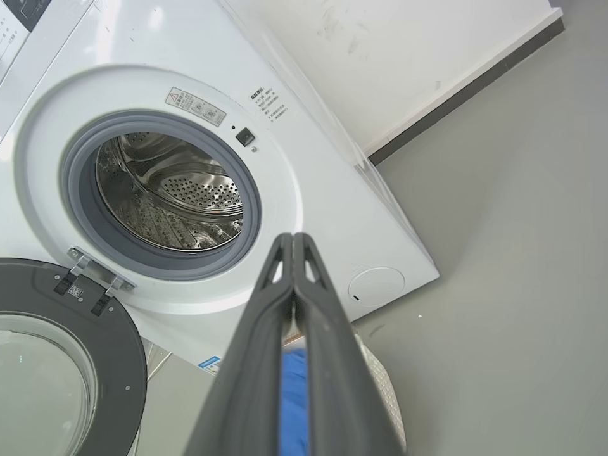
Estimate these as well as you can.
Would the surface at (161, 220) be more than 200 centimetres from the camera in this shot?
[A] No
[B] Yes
[A]
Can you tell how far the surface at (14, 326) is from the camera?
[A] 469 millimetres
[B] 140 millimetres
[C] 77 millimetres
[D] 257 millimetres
[A]
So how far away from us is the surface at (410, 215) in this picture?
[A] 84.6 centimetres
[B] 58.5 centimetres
[A]
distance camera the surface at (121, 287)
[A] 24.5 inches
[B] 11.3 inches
[A]
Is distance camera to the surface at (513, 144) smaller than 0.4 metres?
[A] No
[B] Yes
[A]
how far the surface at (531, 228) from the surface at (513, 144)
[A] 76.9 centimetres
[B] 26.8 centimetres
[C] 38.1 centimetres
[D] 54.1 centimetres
[B]
